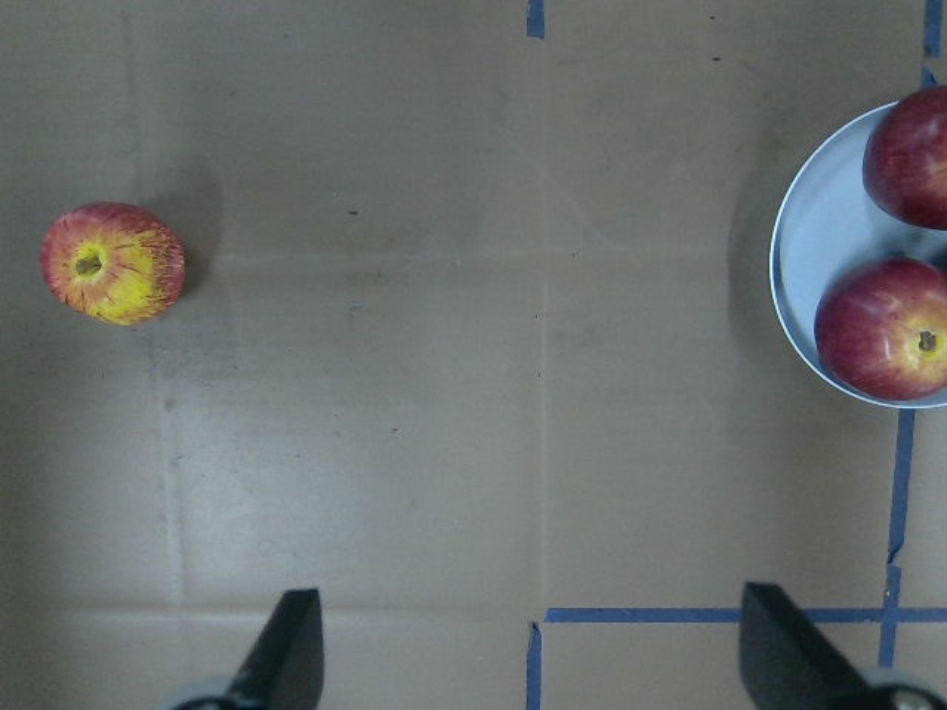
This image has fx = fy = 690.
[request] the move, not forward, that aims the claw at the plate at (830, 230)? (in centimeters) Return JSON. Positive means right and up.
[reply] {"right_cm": 20.1, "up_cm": 10.8}
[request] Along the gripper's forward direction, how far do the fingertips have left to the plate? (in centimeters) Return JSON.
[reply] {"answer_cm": 27.2}
